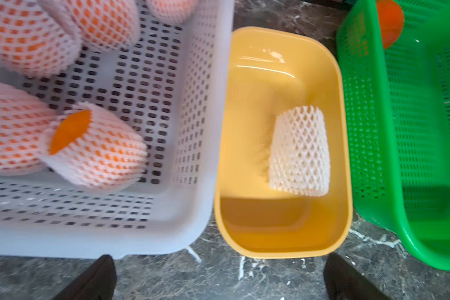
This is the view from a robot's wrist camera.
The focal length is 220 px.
From the viewpoint of this photo, the yellow tub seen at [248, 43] is 0.28 m away.
Projected onto the approach axis, the distance from the fingertips to the white basket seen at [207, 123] comes to 0.11 m.
Seen from the wrist camera, the yellow tub is offset from the fingertips by 0.04 m right.
